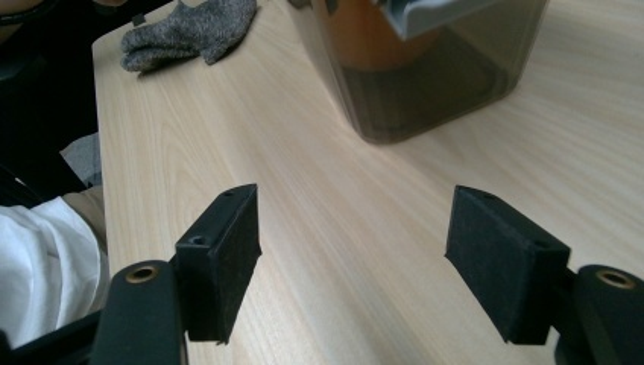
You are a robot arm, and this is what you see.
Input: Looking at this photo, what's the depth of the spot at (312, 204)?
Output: ~8.7 inches
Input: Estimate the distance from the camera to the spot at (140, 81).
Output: ~16.1 inches
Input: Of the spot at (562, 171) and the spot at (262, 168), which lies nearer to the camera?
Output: The spot at (562, 171)
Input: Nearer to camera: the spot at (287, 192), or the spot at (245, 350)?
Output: The spot at (245, 350)
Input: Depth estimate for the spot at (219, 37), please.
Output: ~14.7 inches
